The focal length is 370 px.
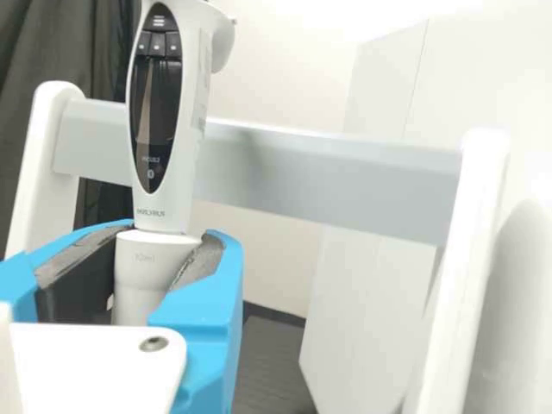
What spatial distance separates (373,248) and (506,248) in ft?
0.486

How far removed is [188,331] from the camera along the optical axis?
0.242ft

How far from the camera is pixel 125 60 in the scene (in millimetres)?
1065

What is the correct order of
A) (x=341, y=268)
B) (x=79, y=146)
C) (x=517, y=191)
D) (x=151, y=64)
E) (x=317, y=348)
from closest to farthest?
(x=151, y=64), (x=517, y=191), (x=79, y=146), (x=341, y=268), (x=317, y=348)

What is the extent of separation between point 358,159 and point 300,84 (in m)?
0.829

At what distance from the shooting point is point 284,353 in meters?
0.651

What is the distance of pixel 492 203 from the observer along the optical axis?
0.182 meters

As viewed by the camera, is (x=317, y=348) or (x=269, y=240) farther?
(x=269, y=240)

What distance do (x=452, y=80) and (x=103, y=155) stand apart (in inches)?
9.80

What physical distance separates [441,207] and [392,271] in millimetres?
146

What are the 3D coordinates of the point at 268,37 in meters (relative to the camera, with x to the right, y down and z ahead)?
(-0.028, -0.439, 0.980)

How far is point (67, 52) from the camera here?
0.957m

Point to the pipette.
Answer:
(201, 111)

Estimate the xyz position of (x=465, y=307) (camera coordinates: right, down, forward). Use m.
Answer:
(0.089, 0.049, 0.183)

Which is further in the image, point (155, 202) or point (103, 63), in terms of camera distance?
point (103, 63)

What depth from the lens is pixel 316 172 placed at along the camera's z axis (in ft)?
0.679

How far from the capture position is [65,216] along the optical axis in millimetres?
274

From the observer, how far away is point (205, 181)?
22.6 centimetres
